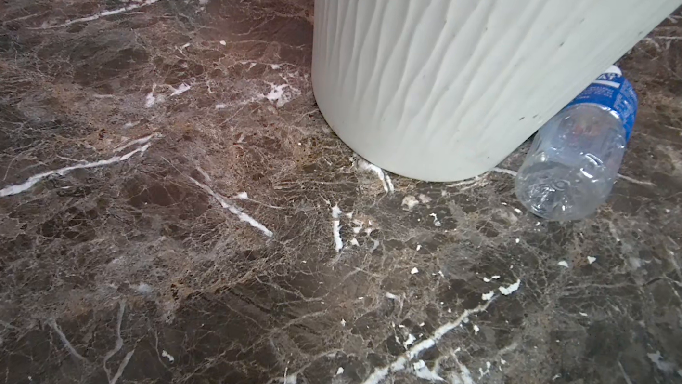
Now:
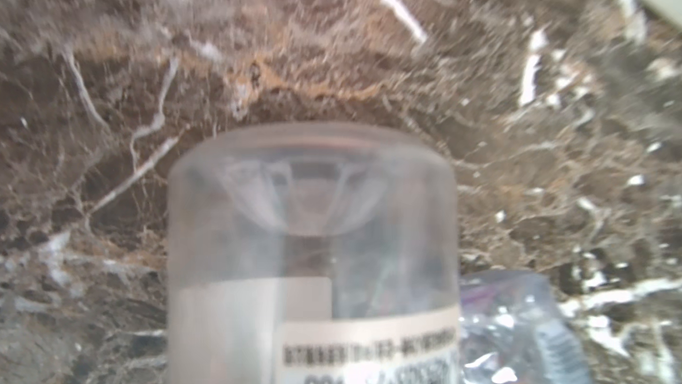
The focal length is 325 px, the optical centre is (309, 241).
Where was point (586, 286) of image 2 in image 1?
[406, 345]
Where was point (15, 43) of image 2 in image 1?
[16, 328]
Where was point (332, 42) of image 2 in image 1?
[217, 255]
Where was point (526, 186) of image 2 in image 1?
[353, 298]
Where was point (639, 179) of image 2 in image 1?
[416, 269]
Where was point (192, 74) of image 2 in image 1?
[135, 306]
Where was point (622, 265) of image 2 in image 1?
[422, 324]
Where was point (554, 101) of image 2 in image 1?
[355, 242]
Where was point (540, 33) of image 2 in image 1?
[336, 207]
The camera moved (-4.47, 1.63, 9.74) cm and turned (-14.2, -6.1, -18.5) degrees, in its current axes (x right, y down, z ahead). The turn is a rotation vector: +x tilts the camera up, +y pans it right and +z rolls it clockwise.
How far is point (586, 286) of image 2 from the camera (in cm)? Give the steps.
In image 1: (406, 345)
Lens distortion: small
Without the rotation = (406, 345) rotated by (14.2, 6.1, 18.5) degrees = (413, 294)
Disparity in x = 413 - 586 = -173 px
Pixels from centre = 413 - 309 = 104 px
Depth = (focal length * move right - pixels from centre * move ahead) / disparity = (325 * (-4.47) - 104 * 9.74) / (-173) = (-1452.75 - 1012.96) / (-173) = -2465.71 / (-173) = 14.3 cm
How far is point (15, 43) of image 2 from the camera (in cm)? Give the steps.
In image 1: (16, 328)
Lens distortion: small, but non-square pixels can throw off triangulation
Depth ~ 13.8 cm
